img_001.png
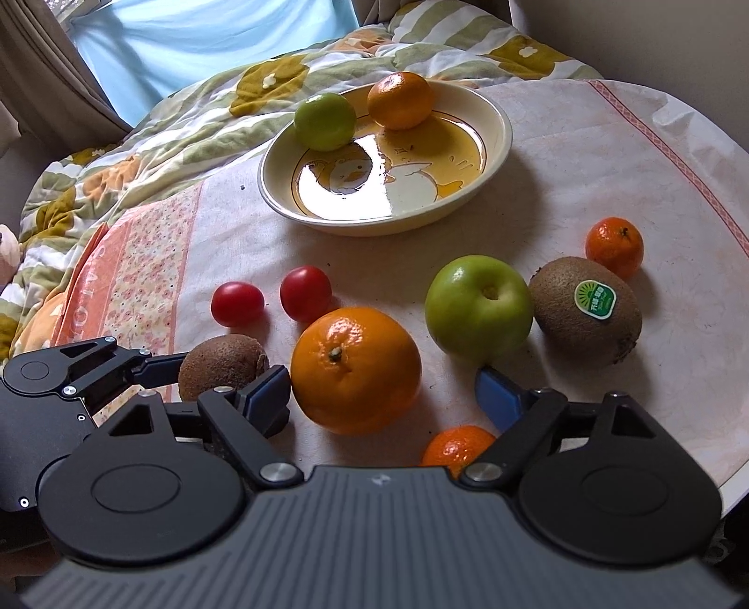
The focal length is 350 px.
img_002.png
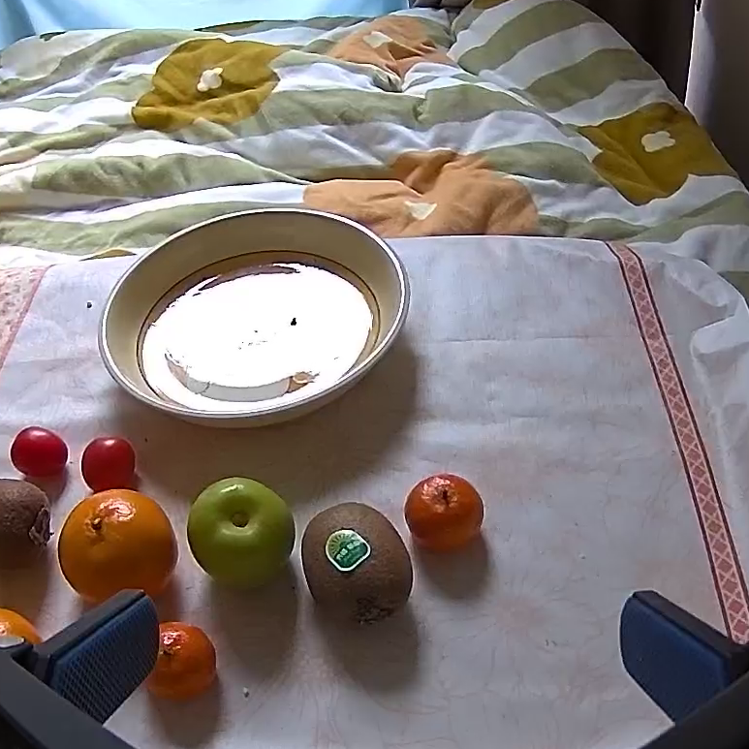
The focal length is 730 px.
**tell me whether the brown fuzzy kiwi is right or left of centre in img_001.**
Right

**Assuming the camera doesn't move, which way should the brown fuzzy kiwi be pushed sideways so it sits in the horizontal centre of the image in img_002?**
Right

